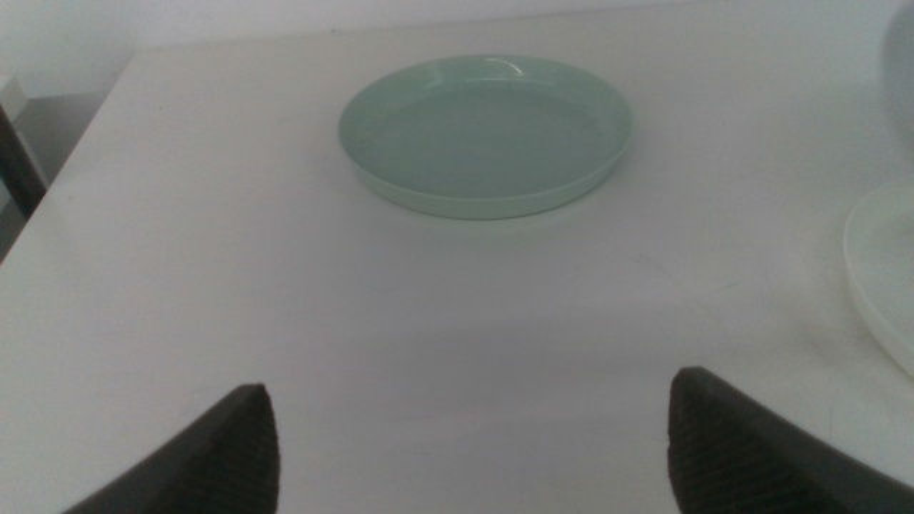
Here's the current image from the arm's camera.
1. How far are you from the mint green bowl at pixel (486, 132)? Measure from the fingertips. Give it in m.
around 0.336 meters
